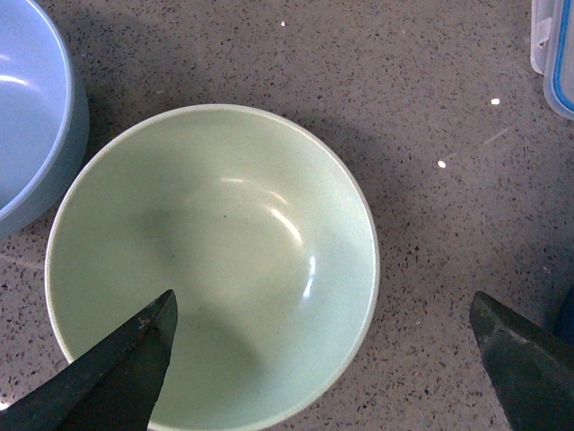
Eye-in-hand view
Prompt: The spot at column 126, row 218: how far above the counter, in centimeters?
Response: Measured up from the counter, the spot at column 126, row 218 is at 2.5 centimetres.

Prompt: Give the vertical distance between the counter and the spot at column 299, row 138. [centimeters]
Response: Measured up from the counter, the spot at column 299, row 138 is at 5.5 centimetres.

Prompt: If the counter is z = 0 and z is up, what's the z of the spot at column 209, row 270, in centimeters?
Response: The spot at column 209, row 270 is 0.0 centimetres above the counter.

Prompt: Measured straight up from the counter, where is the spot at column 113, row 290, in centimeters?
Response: Measured up from the counter, the spot at column 113, row 290 is at 2.7 centimetres.

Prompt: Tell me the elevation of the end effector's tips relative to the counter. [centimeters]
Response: To bring its tips level with the counter, the hand must descend 9.9 centimetres.

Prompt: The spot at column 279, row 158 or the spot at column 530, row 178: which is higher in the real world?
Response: Of the spot at column 279, row 158 and the spot at column 530, row 178, the spot at column 279, row 158 is higher.

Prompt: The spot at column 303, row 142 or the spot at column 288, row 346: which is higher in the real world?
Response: Of the spot at column 303, row 142 and the spot at column 288, row 346, the spot at column 303, row 142 is higher.

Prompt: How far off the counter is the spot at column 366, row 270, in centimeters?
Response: Relative to the counter, the height of the spot at column 366, row 270 is 5.2 centimetres.

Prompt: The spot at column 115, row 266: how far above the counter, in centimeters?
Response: Measured up from the counter, the spot at column 115, row 266 is at 2.5 centimetres.

